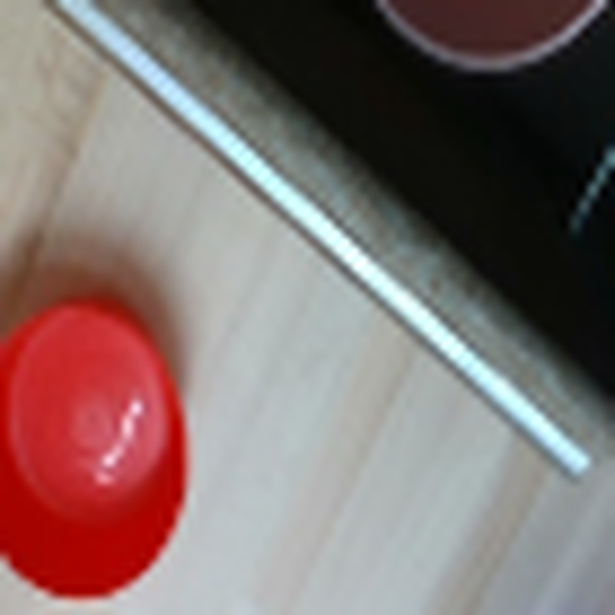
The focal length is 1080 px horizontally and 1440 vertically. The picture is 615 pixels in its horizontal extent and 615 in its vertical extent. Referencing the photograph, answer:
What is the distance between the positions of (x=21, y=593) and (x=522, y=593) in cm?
29.8

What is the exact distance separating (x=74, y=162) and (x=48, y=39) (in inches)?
1.95

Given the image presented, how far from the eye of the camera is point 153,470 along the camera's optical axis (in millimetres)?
625

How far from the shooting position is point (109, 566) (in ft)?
2.031

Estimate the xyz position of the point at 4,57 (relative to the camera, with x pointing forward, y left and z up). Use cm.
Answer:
(58.7, 15.8, 9.8)

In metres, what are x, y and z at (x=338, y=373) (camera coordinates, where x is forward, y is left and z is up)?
(0.620, -0.018, -0.028)

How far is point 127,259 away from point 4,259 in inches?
2.62

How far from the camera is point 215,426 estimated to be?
0.626 metres

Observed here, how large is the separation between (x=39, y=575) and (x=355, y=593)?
0.183m

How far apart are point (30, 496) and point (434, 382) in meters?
0.237

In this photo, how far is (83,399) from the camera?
62.3 cm

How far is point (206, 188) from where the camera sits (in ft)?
1.971

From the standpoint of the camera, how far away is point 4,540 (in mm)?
615

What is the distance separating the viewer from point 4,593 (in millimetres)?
647

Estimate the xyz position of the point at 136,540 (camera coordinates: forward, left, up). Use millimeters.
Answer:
(618, 97, -99)

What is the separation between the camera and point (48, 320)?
24.12 inches

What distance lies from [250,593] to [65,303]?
0.167 m

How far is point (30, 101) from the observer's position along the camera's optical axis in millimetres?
592
